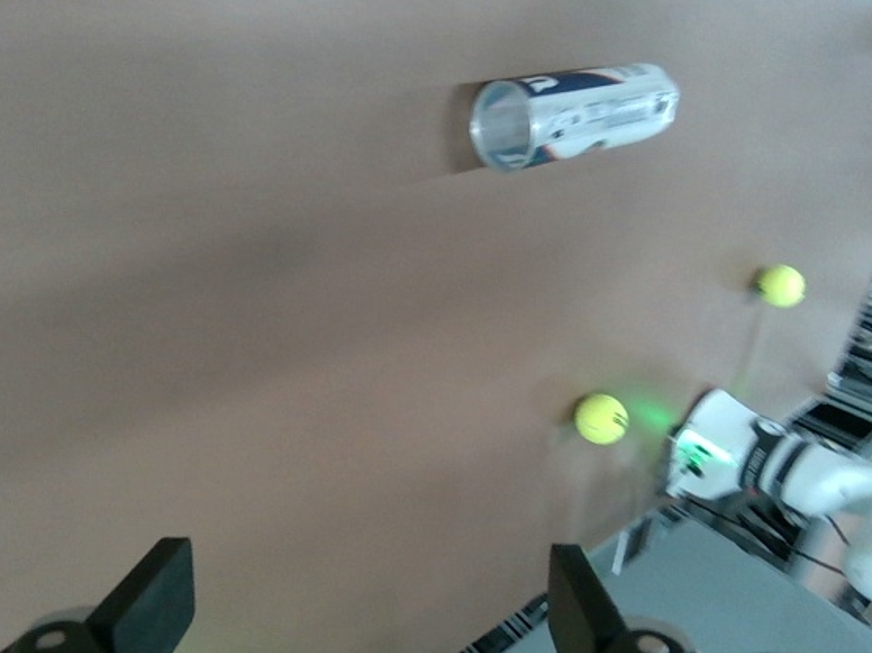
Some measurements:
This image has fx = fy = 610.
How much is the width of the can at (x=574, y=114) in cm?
My estimate is 7.1 cm.
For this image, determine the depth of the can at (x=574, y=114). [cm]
Depth: 52.1 cm.
